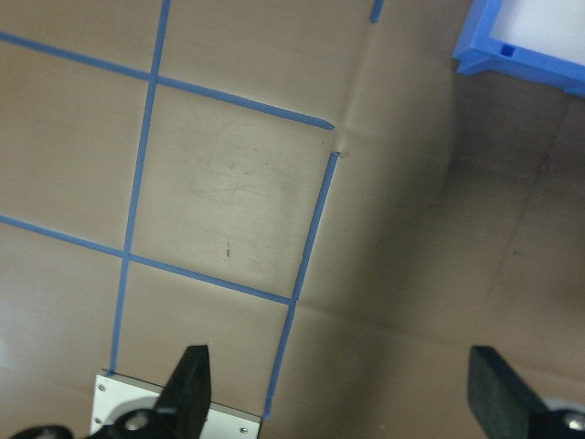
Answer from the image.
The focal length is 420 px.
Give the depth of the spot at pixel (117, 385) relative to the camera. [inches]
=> 25.1 inches
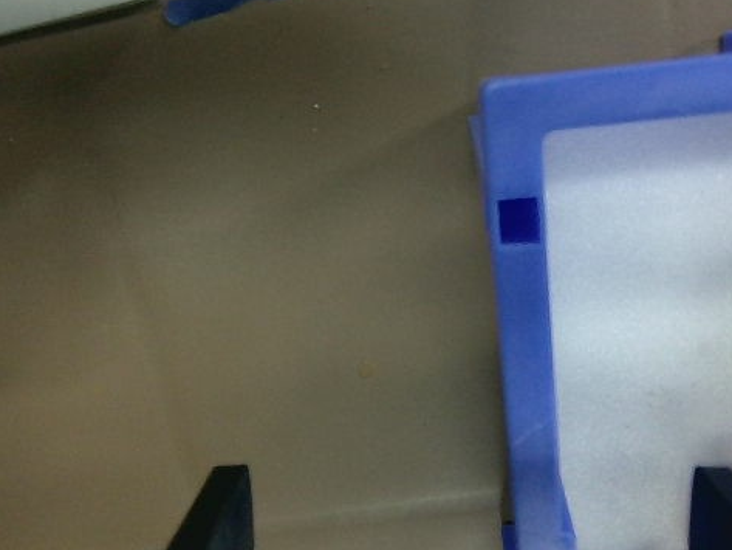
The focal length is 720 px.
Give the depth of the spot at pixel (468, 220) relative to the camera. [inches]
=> 11.4 inches
